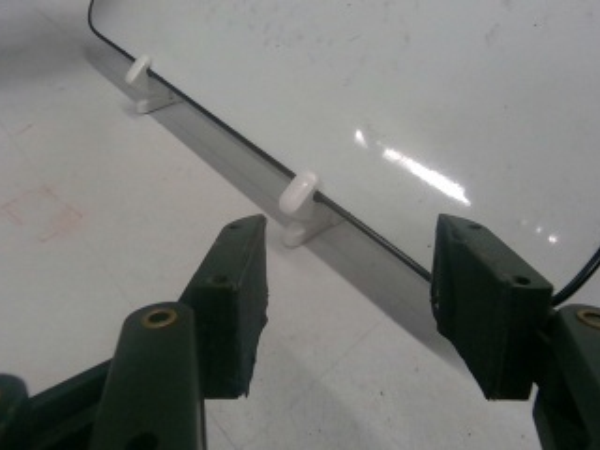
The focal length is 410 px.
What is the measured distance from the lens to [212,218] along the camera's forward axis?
0.224 meters

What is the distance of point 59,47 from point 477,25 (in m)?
0.367

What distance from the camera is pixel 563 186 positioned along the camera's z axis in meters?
0.141

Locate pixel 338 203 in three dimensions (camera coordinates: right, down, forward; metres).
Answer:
(0.018, -0.010, 0.185)

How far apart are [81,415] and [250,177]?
19.4 cm

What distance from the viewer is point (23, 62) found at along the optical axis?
35.6 centimetres

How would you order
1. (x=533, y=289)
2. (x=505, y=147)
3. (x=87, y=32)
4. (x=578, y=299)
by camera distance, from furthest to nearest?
(x=87, y=32), (x=578, y=299), (x=505, y=147), (x=533, y=289)

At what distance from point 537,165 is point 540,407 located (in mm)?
104

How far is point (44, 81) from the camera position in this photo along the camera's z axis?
0.334 m

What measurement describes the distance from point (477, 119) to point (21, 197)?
0.802 ft

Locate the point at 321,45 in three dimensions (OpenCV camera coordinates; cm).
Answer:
(1.1, -9.2, 20.9)

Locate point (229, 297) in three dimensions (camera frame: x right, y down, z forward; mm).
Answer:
(-12, 13, 73)

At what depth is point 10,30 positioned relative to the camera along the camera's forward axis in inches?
15.77

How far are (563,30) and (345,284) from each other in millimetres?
135

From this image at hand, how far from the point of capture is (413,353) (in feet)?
0.549

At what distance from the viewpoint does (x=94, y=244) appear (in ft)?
0.697

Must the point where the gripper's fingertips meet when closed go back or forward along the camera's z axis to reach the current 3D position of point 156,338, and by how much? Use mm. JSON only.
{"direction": "back", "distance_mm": 47}

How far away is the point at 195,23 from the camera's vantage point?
0.265m

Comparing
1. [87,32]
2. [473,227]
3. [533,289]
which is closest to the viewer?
[533,289]

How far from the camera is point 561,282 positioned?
0.135 meters

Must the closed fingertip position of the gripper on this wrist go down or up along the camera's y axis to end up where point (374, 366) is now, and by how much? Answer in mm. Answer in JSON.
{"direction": "down", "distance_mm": 51}

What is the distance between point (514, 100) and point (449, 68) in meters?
0.032

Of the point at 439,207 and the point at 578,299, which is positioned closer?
the point at 439,207

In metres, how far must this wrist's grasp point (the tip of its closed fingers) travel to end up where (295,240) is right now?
0.095

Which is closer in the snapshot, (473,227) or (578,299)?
(473,227)

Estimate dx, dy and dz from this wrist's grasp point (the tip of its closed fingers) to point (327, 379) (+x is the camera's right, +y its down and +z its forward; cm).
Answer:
(-0.2, 5.5, 4.9)

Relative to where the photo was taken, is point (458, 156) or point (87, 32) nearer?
point (458, 156)
